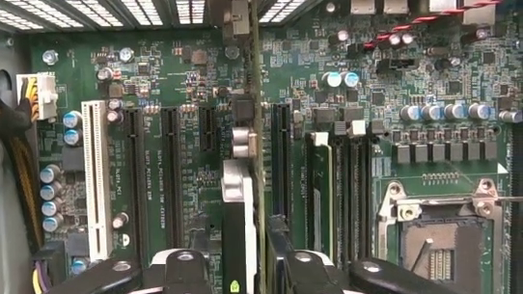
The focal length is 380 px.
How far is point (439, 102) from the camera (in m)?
0.22
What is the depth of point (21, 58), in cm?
20.6
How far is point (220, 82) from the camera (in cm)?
21.2
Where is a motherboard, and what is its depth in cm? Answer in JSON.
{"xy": [384, 134], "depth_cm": 21.8}
